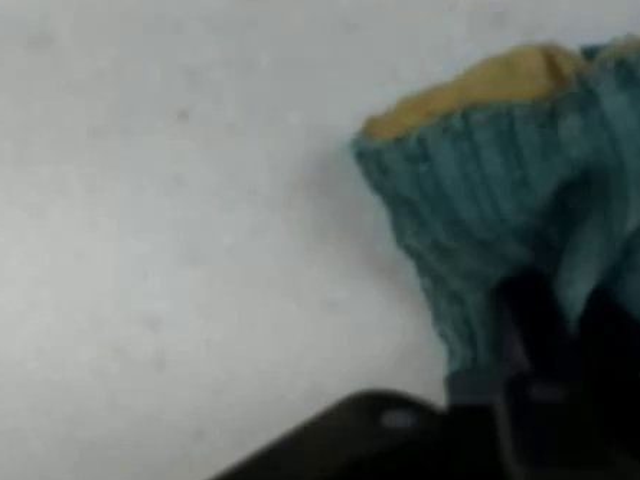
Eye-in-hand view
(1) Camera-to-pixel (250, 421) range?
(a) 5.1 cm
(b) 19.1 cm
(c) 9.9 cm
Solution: (b) 19.1 cm
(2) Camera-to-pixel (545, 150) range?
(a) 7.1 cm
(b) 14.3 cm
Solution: (b) 14.3 cm
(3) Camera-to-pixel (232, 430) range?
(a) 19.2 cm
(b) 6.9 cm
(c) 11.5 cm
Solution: (a) 19.2 cm
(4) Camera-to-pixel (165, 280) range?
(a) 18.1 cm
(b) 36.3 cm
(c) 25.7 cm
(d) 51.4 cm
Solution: (a) 18.1 cm
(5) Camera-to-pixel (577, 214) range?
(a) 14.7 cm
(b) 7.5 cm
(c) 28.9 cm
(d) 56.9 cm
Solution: (a) 14.7 cm
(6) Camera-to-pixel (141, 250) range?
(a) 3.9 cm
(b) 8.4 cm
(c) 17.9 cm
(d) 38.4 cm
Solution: (c) 17.9 cm
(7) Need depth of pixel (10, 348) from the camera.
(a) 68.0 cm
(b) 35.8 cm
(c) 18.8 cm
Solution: (c) 18.8 cm
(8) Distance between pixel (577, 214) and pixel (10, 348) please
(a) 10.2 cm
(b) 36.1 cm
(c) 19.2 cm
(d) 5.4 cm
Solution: (a) 10.2 cm
